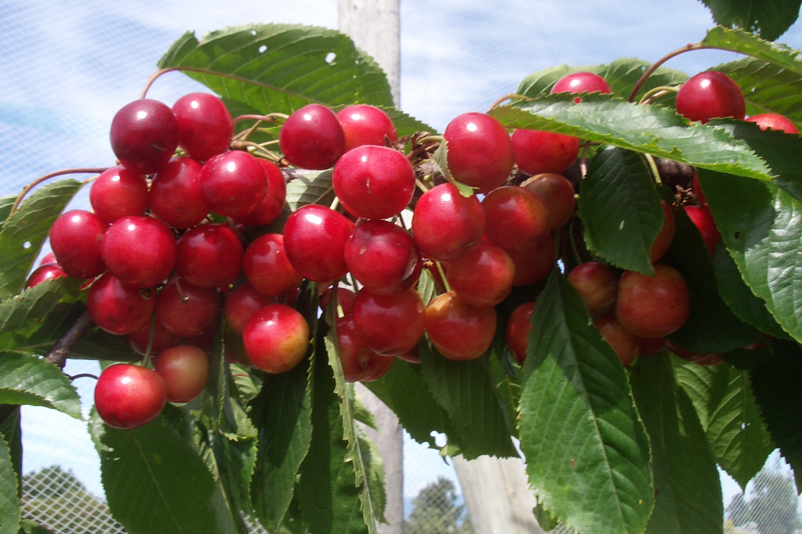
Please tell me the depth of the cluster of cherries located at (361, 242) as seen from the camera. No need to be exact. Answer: ~0.29 m
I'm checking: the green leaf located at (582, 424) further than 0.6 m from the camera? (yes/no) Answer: no
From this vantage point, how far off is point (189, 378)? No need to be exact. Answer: ~0.34 m
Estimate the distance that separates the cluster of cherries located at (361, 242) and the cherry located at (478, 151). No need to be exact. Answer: ~0.05 m
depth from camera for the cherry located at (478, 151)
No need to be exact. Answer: ~0.29 m
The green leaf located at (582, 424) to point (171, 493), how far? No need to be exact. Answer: ~0.17 m
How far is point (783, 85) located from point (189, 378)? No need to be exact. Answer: ~0.24 m
